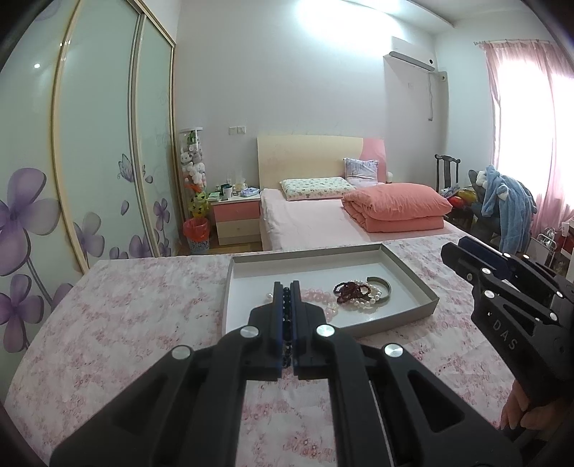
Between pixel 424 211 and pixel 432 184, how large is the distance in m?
1.960

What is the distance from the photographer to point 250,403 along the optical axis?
0.613 feet

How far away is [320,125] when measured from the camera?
2157mm

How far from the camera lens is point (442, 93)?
209.2 cm

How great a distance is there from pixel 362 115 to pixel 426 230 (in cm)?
160.1

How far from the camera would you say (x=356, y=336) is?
266 millimetres

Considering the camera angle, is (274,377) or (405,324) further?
(405,324)

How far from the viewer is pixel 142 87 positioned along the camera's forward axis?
113.0cm

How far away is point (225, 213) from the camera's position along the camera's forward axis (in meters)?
2.016

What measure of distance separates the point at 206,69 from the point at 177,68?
13.62 inches

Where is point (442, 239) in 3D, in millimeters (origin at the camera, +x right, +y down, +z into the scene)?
(468, 16, 540)

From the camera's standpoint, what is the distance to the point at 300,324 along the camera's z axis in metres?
0.083

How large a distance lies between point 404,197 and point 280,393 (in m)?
1.388

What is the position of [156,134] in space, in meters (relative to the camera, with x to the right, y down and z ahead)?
(-1.127, -0.867, 1.540)

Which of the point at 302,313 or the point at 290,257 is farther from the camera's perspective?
the point at 290,257

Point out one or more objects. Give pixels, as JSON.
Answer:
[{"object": "pink bead bracelet", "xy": [316, 296]}, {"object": "metal bangle", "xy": [380, 281]}, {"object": "dark red bead bracelet", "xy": [349, 288]}, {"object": "pearl strand", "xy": [374, 298]}]

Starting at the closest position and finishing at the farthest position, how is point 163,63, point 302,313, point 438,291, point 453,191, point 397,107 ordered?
point 302,313 < point 438,291 < point 163,63 < point 453,191 < point 397,107

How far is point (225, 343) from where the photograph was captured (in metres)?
0.069
